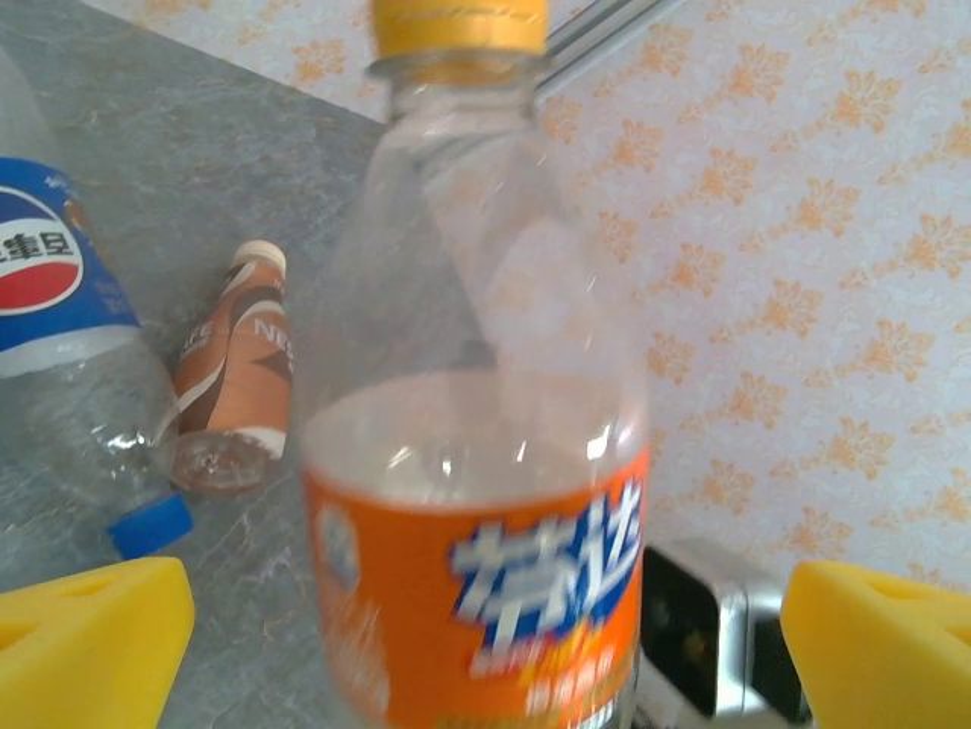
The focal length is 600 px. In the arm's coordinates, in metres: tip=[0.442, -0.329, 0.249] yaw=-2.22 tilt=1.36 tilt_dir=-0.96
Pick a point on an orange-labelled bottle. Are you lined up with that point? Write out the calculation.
Orange-labelled bottle: pixel (486, 501)
Where the gripper would land if lowered straight down: (485, 587)
Gap right in the image ~ -0.009 m
Gap up in the image ~ 0.008 m
Image right, in the arm's axes = (cos(yaw), sin(yaw)) = (cos(-2.22), sin(-2.22)) = (-0.605, -0.797)
Image up, in the arm's axes = (-sin(yaw), cos(yaw)) = (0.797, -0.605)
Move = gap right * image right + gap up * image up = -0.009 * (-0.605, -0.797) + 0.008 * (0.797, -0.605) = (0.012, 0.002) m
New position = tip + move = (0.442, -0.329) + (0.012, 0.002) = (0.454, -0.327) m
Distance to move = sqrt(0.012**2 + 0.002**2) = 0.012 m
Lined up (within 0.02 m)? 0.012 < 0.02, so yes
